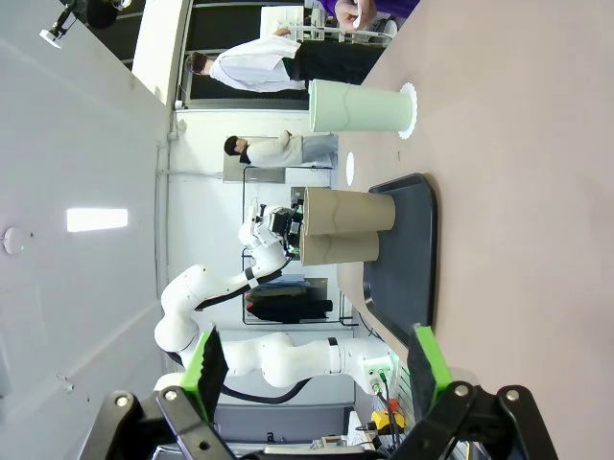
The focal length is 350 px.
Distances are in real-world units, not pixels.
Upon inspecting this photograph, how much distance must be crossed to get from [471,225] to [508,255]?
0.250 ft

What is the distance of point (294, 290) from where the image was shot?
412.2 cm

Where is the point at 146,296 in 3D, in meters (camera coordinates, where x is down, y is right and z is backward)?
(0.621, -1.811, -3.485)

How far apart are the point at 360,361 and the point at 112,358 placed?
259.4cm

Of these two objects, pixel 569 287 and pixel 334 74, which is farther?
pixel 334 74

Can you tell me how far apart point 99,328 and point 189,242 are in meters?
1.836

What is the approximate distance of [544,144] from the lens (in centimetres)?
23.3

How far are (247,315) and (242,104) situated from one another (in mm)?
2673

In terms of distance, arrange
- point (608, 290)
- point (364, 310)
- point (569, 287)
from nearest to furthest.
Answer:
1. point (608, 290)
2. point (569, 287)
3. point (364, 310)

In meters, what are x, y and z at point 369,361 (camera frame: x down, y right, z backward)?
(0.356, 0.169, -0.965)

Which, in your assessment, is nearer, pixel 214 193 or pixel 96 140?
pixel 96 140

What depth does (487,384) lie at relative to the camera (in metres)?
0.306

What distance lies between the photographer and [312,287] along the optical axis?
4.286 m

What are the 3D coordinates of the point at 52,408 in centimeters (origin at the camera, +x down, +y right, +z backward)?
(110.4, -169.6, -162.2)

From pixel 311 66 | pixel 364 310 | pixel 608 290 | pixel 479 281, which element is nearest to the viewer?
pixel 608 290

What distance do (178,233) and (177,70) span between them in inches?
83.85

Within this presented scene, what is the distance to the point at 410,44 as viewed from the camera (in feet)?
1.634

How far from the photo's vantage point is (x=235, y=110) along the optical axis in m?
4.130

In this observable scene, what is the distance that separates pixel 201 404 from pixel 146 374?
154.86 inches

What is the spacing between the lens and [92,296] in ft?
7.751

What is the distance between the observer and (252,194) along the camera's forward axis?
4.199 m

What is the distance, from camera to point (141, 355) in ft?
10.644

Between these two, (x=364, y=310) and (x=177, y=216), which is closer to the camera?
(x=364, y=310)
